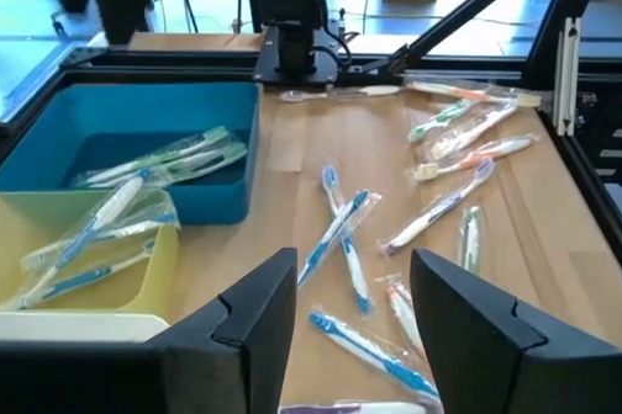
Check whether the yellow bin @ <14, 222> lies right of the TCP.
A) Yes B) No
B

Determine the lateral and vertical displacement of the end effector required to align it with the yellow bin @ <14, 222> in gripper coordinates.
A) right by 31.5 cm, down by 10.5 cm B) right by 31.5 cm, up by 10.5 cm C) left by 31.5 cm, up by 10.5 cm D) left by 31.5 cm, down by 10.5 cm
D

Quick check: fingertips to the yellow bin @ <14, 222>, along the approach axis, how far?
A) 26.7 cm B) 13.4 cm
A

